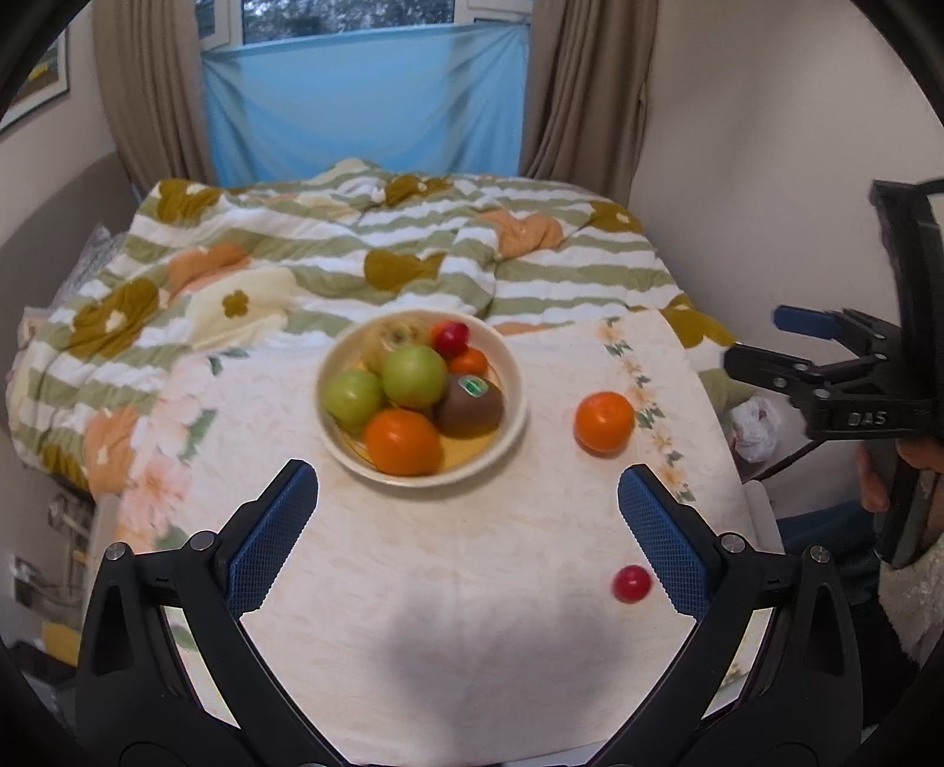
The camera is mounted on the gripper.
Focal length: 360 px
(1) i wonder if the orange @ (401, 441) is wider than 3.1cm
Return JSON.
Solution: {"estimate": true}
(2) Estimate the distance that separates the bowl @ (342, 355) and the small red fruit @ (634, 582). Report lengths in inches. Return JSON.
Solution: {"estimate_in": 13.4}
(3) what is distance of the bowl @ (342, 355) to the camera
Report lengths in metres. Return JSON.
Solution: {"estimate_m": 0.356}
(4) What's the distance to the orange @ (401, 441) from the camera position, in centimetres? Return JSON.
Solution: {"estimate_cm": 26.8}
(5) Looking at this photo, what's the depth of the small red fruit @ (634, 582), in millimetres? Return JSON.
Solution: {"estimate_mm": 221}
